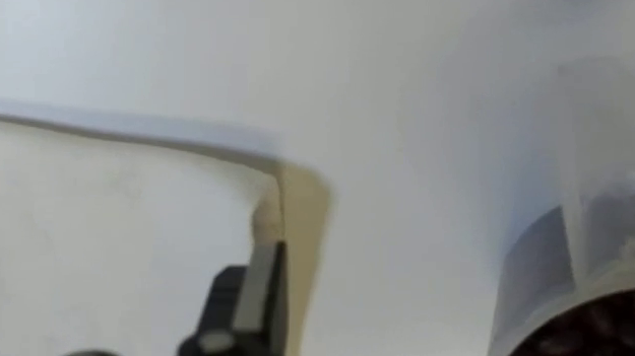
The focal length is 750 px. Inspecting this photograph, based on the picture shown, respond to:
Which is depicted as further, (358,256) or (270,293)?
(358,256)

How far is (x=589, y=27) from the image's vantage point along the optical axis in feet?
0.743

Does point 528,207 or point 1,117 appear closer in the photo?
point 528,207

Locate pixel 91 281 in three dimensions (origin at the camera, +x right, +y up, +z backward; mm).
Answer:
(-85, -40, -286)

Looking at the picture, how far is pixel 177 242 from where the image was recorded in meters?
0.270

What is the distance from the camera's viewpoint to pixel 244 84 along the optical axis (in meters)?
0.255

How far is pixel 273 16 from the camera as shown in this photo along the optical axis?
0.805ft

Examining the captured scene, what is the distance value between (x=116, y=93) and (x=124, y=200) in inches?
1.50

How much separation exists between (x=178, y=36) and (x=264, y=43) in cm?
3.0

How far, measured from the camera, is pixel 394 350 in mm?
275

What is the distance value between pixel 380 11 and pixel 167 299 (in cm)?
13.2

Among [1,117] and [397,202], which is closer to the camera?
[397,202]

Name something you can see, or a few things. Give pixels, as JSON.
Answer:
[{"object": "cup", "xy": [538, 281]}]

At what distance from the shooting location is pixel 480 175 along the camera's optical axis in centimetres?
24.8

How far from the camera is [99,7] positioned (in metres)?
0.257

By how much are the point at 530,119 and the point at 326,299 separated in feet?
0.323

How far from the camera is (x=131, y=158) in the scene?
0.867 ft

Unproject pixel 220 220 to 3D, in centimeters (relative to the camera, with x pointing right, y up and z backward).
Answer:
(-3.3, -1.5, -26.1)
